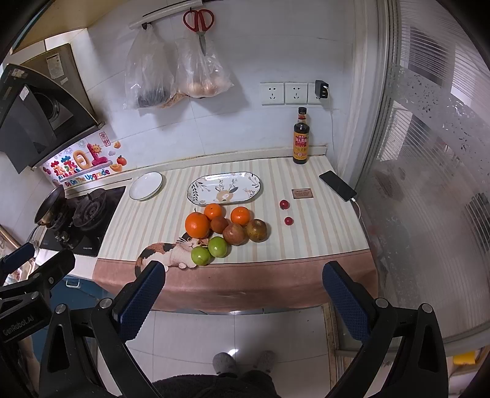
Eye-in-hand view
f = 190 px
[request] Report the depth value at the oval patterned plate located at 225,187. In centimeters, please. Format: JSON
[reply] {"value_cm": 72.3}
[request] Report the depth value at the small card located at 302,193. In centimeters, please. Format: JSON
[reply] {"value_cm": 66.9}
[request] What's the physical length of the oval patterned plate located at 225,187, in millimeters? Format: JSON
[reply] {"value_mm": 282}
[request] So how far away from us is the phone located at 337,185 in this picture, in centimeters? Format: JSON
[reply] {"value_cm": 66.5}
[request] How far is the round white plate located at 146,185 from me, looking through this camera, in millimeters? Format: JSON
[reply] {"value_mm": 802}
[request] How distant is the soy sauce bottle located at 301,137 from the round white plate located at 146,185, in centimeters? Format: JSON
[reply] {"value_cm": 71.1}
